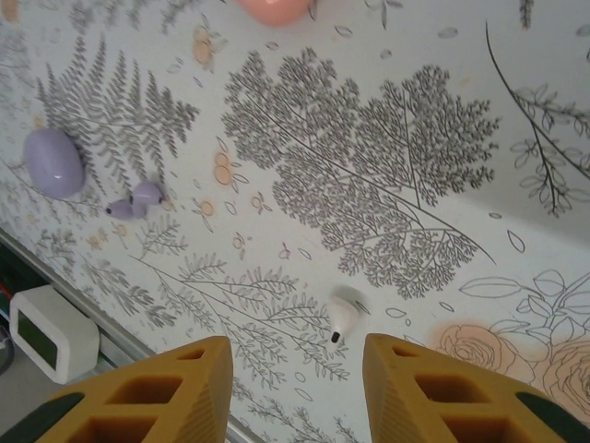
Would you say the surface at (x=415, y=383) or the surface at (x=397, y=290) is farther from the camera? surface at (x=397, y=290)
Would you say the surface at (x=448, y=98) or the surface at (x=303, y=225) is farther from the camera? surface at (x=303, y=225)
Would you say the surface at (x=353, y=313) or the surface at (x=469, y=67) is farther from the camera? surface at (x=353, y=313)
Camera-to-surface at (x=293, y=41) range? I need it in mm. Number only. 150
